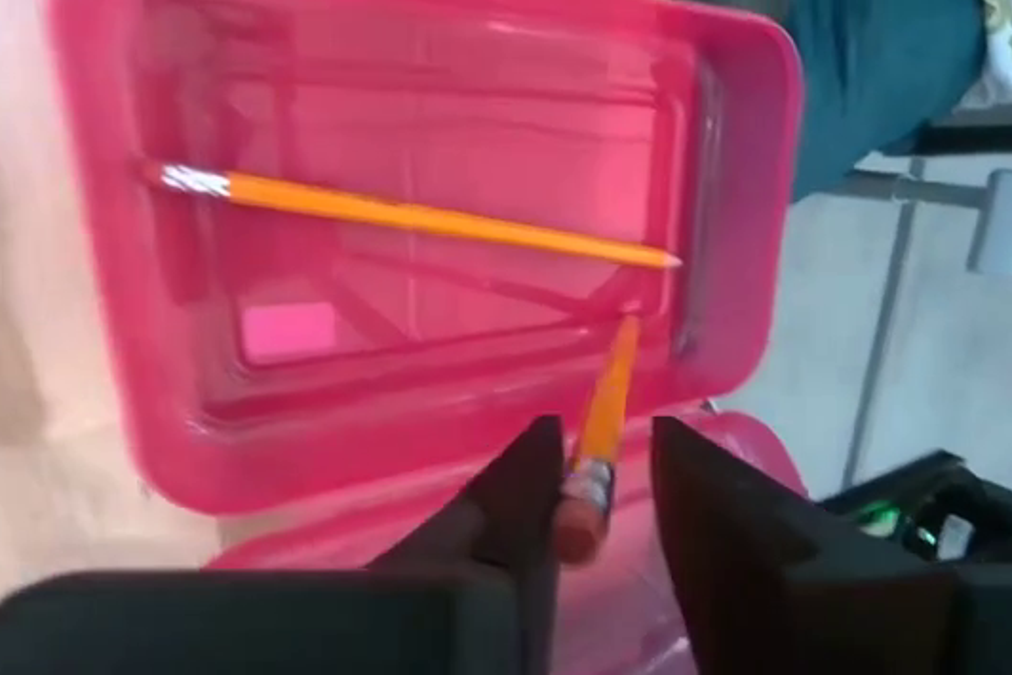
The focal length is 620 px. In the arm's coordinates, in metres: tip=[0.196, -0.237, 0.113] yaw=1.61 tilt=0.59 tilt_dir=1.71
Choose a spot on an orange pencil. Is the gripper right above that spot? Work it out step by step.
Orange pencil: at (252, 191)
Going straight down, the gripper lands at: (388, 310)
Gap right in the picture ~ -0.037 m
Gap up in the picture ~ 0.040 m
Picture right, in the arm's axes = (cos(yaw), sin(yaw)) = (cos(1.61), sin(1.61)) = (-0.039, 0.999)
Picture up, in the arm's axes = (-sin(yaw), cos(yaw)) = (-0.999, -0.039)
Move = gap right * picture right + gap up * picture up = -0.037 * (-0.039, 0.999) + 0.040 * (-0.999, -0.039) = (-0.039, -0.039) m
Target = tip + move = (0.196, -0.237) + (-0.039, -0.039) = (0.157, -0.276) m
Distance to move = sqrt((-0.039)**2 + (-0.039)**2) = 0.055 m
Lined up (within 0.02 m)? 0.055 >= 0.02, so no
